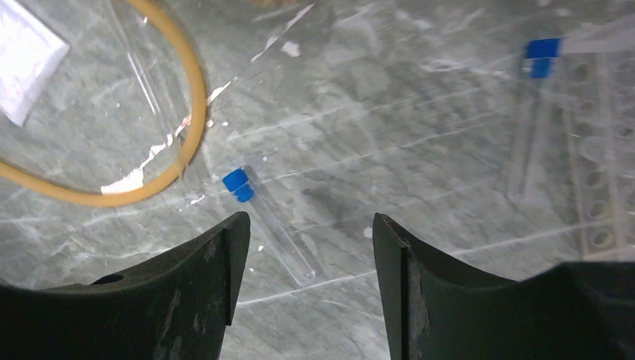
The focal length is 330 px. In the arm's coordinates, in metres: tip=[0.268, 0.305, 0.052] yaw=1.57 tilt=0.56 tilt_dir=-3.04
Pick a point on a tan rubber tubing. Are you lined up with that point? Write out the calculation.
Tan rubber tubing: at (76, 196)
Spot straight below the gripper: (318, 189)
Error right in the image ≈ -0.150 m
Error up in the image ≈ -0.007 m
Image right, in the arm's axes = (cos(yaw), sin(yaw)) = (cos(1.57), sin(1.57)) = (0.001, 1.000)
Image up, in the arm's axes = (-sin(yaw), cos(yaw)) = (-1.000, 0.001)
Move = error right × image right + error up × image up = -0.150 × (0.001, 1.000) + (-0.007) × (-1.000, 0.001) = (0.007, -0.150) m
New position = tip + move = (0.268, 0.305) + (0.007, -0.150) = (0.275, 0.155) m
Distance to move = √(0.007² + (-0.150)²) = 0.150 m
Lined up (within 0.02 m)? 0.150 ≥ 0.02, so no
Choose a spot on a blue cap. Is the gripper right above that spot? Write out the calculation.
Blue cap: at (237, 180)
Spot straight below the gripper: (318, 189)
Error right in the image ≈ -0.045 m
Error up in the image ≈ 0.007 m
Image right, in the arm's axes = (cos(yaw), sin(yaw)) = (cos(1.57), sin(1.57)) = (0.001, 1.000)
Image up, in the arm's axes = (-sin(yaw), cos(yaw)) = (-1.000, 0.001)
Move = error right × image right + error up × image up = -0.045 × (0.001, 1.000) + 0.007 × (-1.000, 0.001) = (-0.007, -0.045) m
New position = tip + move = (0.268, 0.305) + (-0.007, -0.045) = (0.261, 0.260) m
Distance to move = √((-0.007)² + (-0.045)²) = 0.046 m
Lined up (within 0.02 m)? 0.046 ≥ 0.02, so no
